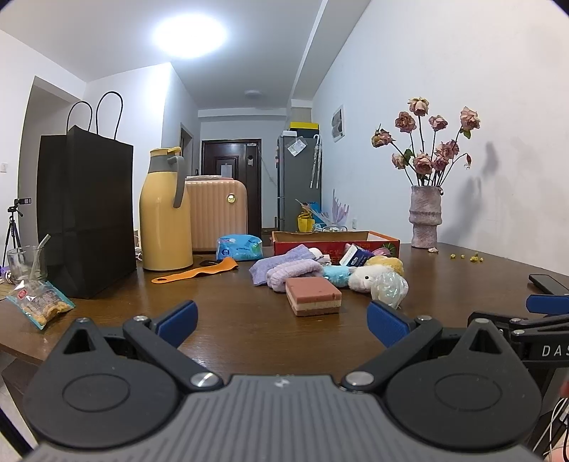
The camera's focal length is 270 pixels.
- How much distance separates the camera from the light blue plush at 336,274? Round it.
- 50 cm
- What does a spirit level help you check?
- Whether a surface is level
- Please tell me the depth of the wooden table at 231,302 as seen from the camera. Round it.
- 43 cm
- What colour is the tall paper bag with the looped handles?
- Black
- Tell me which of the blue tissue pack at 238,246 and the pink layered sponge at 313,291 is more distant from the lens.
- the blue tissue pack
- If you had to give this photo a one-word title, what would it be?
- Clutter
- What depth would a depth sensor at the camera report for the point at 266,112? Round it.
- 467 cm
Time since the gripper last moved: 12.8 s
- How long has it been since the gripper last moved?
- 12.8 s
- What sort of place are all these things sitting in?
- They are on a brown tabletop in a room with white walls.
